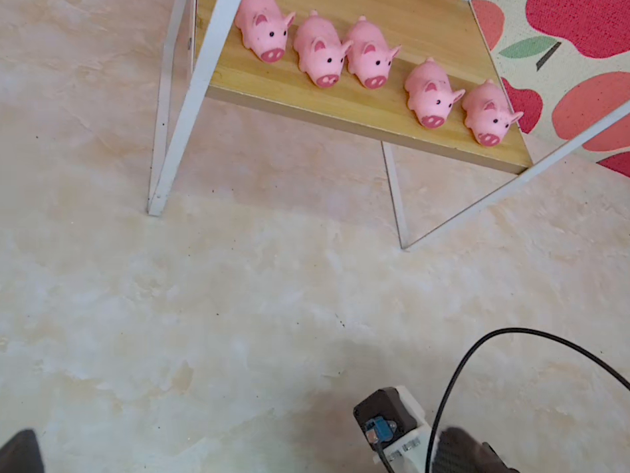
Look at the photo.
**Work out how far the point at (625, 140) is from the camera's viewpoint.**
The depth is 815 millimetres.

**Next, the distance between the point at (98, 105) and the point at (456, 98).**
It's about 322 millimetres.

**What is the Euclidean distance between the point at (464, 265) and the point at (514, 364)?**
Estimated: 107 millimetres.

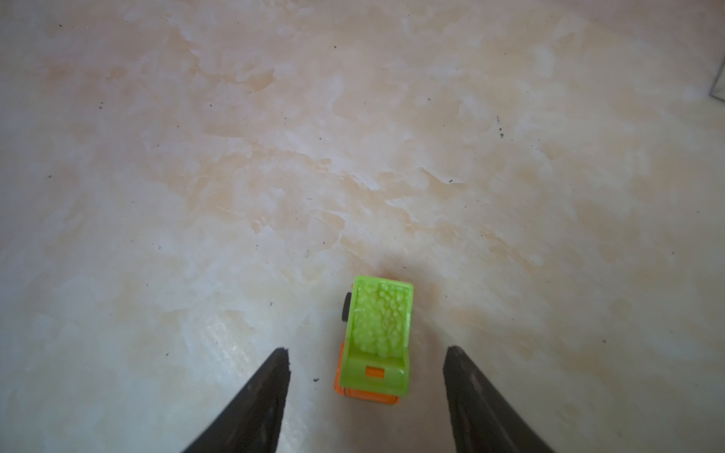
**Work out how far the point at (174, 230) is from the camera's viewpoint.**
The depth is 149 millimetres.

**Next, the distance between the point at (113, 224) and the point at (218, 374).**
It's about 109 millimetres.

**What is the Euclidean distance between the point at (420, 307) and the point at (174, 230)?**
Estimated: 147 millimetres.

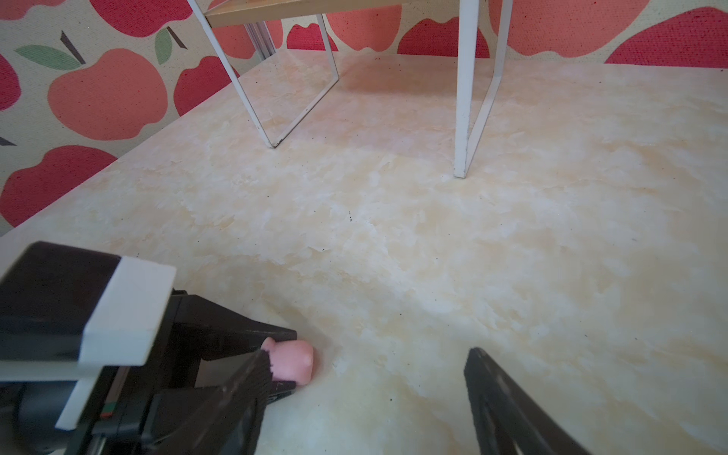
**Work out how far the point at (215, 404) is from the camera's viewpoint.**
The depth is 66 millimetres.

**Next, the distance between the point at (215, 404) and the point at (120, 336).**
It's about 55 millimetres.

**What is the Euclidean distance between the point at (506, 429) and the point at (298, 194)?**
Estimated: 290 millimetres.

